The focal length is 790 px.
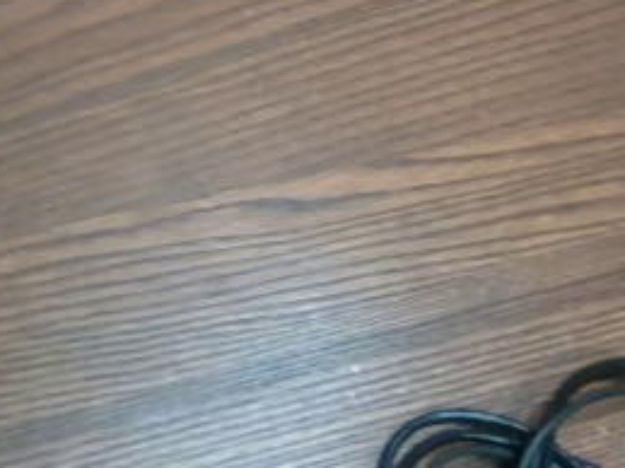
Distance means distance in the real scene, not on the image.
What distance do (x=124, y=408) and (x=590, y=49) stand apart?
27.9 cm

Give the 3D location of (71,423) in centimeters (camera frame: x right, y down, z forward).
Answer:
(-8.5, 6.7, 26.7)

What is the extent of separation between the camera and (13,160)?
310 mm

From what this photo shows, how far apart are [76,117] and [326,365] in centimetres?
14.6

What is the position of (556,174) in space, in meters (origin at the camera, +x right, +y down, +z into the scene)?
(0.106, -0.025, 0.357)

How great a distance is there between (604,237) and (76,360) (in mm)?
226

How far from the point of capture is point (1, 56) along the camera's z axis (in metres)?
0.332

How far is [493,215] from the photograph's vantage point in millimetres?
342

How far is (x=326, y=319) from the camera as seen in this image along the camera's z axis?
1.000ft

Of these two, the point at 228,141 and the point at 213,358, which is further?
the point at 228,141

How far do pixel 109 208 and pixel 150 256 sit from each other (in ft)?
0.088

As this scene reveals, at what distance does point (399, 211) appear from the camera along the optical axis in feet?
1.094

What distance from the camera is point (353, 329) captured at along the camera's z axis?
1.000 feet

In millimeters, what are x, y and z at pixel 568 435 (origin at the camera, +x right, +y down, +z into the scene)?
(96, 77, 303)

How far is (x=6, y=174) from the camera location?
306mm

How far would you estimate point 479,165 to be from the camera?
35.2cm

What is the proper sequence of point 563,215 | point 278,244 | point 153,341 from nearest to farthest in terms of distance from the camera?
point 153,341 < point 278,244 < point 563,215

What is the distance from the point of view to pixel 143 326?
0.289 m

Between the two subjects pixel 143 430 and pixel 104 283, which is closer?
pixel 143 430

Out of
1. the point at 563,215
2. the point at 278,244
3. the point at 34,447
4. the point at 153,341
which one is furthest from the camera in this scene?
the point at 563,215

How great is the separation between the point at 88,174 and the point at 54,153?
0.057ft

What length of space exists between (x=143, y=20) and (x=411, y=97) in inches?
4.94

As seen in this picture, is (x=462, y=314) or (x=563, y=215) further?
(x=563, y=215)
